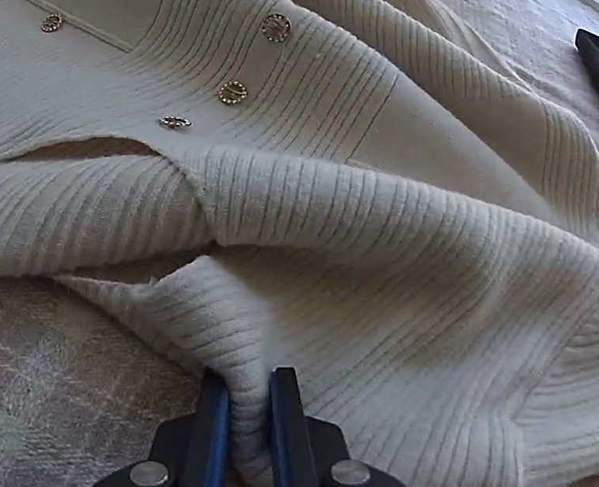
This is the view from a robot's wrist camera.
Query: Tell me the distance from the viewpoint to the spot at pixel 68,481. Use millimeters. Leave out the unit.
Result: 91
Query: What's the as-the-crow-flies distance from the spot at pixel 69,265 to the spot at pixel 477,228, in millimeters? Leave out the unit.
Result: 109
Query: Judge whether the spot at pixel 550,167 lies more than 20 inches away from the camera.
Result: No
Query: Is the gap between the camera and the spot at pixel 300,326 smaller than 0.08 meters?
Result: No
